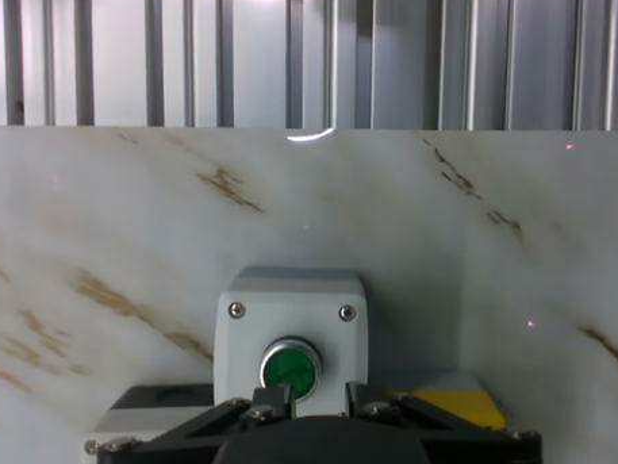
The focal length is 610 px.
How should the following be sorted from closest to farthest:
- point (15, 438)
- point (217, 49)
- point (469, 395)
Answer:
1. point (469, 395)
2. point (217, 49)
3. point (15, 438)

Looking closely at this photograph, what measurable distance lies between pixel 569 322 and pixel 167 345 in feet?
0.785

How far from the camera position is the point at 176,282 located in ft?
1.188

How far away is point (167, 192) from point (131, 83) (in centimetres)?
6.5

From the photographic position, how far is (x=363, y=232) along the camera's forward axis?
0.356 meters

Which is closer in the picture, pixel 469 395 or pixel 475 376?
pixel 469 395

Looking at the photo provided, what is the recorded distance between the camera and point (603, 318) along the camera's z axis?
35.9cm

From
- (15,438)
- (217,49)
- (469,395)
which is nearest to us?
(469,395)

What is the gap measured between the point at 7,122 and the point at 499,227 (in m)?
0.290

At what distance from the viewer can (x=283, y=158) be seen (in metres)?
0.353

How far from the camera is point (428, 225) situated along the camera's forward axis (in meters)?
0.355

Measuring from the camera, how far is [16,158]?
35.7 centimetres

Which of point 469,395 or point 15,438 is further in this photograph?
point 15,438

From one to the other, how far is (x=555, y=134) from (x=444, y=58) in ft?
0.255

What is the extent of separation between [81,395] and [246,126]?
187 mm

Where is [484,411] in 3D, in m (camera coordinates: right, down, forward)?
(0.085, 0.087, 0.294)

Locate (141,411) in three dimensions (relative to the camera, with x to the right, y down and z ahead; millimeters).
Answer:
(-88, 94, 325)

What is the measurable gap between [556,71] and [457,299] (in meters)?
0.144

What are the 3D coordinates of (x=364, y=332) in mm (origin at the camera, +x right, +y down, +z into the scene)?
(26, 48, 291)

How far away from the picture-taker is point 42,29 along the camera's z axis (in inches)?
13.82

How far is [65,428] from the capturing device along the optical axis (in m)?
0.373

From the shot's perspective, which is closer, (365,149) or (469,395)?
(469,395)

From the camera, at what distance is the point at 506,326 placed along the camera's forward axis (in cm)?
36.0
